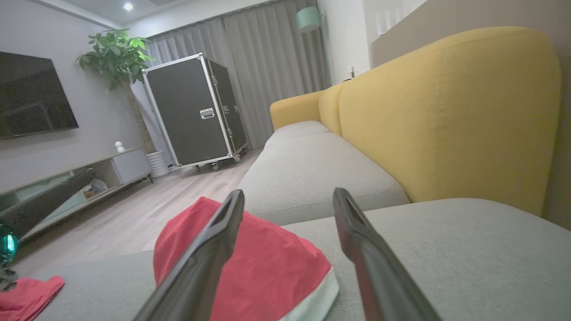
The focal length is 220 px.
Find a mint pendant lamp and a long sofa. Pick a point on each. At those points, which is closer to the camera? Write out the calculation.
Mint pendant lamp: pixel (308, 18), depth ≈ 269.1 cm
Long sofa: pixel (312, 174), depth ≈ 73.2 cm
Comparison: 73.2 < 269.1
Answer: long sofa
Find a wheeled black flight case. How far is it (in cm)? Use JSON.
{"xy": [191, 112], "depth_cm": 250.0}
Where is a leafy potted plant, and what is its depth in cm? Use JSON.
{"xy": [118, 56], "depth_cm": 257.8}
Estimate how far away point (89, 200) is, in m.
1.991
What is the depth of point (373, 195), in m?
0.583
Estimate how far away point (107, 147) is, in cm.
266.9
